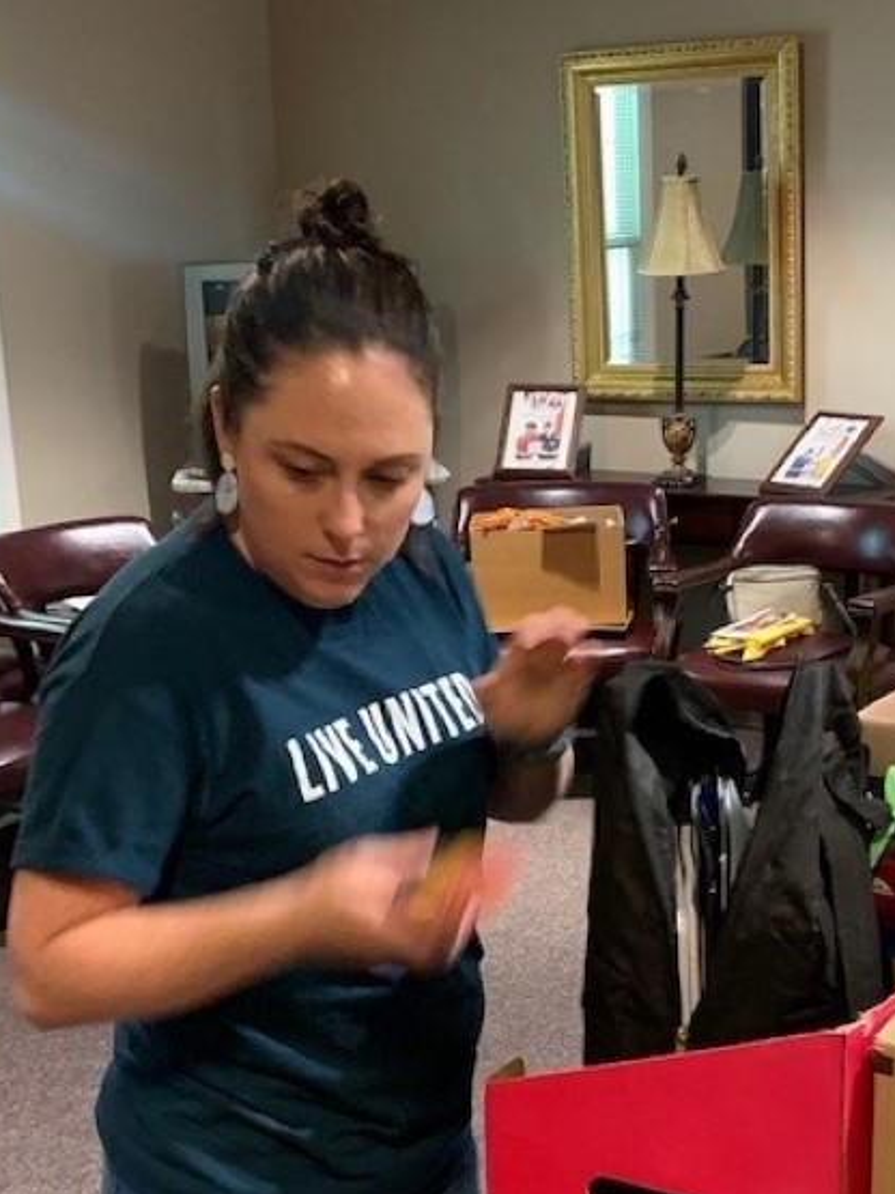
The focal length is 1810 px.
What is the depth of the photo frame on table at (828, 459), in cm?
517.2
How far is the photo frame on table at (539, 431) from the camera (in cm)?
556.2
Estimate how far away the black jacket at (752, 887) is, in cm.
134.9
